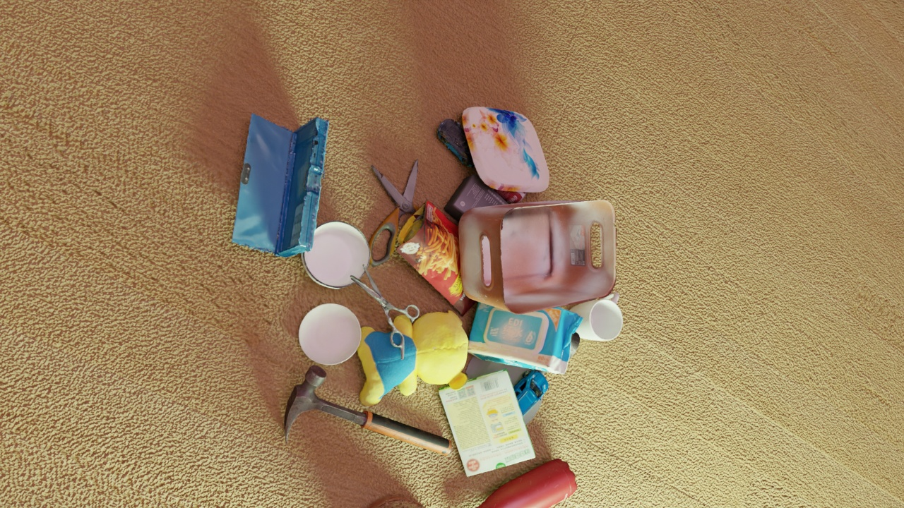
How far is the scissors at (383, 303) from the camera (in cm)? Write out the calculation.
Edges: (351, 275), (403, 358)
Real span across the view ≈ 16.6 cm
Apparent span = √((403 − 351)² + (358 − 275)²) = 98 px
Focal length ≈ 650 px
Depth = focal length × real span ÷ apparent span = 650 × 16.6 ÷ 98 = 110.1 cm
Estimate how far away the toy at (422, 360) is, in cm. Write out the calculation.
Edges: (357, 352), (468, 352)
Real span across the view ≈ 19.6 cm
Apparent span = 468 − 357 = 111 px
Depth = focal length × real span ÷ apparent span = 650 × 19.6 ÷ 111 = 114.8 cm
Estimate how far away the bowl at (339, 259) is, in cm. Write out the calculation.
Edges: (301, 255), (370, 255)
Real span across the view ≈ 11.8 cm
Apparent span = 370 − 301 = 69 px
Depth = focal length × real span ÷ apparent span = 650 × 11.8 ÷ 69 = 111.2 cm
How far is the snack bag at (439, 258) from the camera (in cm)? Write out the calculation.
Edges: (399, 230), (473, 303)
Real span across the view ≈ 19.3 cm
Apparent span = √((473 − 399)² + (303 − 230)²) = 104 px
Depth = focal length × real span ÷ apparent span = 650 × 19.3 ÷ 104 = 120.6 cm
